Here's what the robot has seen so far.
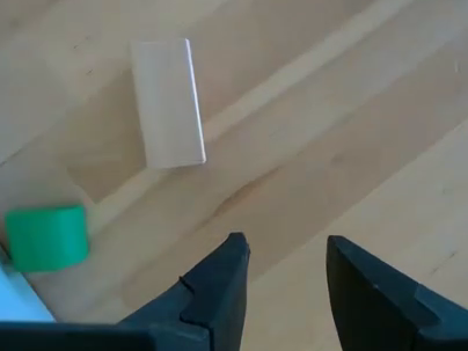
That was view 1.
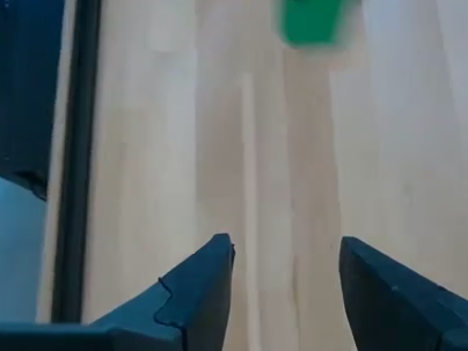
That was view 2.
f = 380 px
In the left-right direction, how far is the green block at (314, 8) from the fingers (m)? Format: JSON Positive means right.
{"right_m": 0.019}
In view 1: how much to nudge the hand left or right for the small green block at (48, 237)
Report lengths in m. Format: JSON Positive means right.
{"right_m": -0.117}
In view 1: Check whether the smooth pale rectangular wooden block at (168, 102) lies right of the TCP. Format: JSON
{"estimate": false}
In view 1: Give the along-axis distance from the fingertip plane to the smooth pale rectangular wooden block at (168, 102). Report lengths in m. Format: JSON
{"estimate_m": 0.090}
